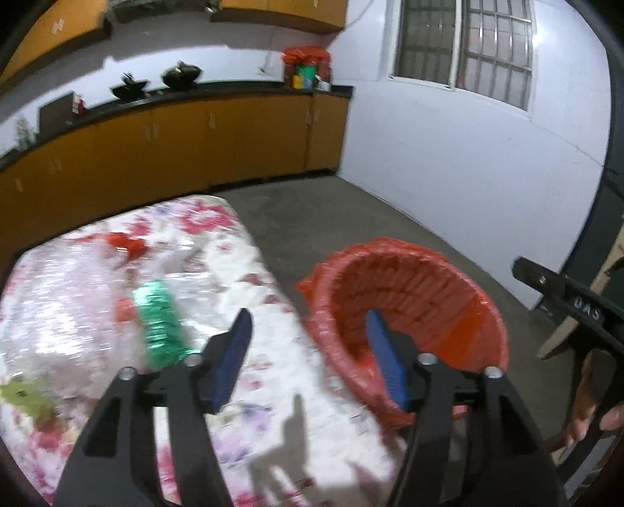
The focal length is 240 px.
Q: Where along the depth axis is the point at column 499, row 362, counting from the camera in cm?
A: 20.9
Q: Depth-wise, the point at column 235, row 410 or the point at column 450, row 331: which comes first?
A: point at column 235, row 410
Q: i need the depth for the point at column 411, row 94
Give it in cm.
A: 127.7
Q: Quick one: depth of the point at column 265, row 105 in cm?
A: 144.0
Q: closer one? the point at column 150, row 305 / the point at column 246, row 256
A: point at column 150, row 305
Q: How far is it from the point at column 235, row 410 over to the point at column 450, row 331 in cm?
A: 36.5
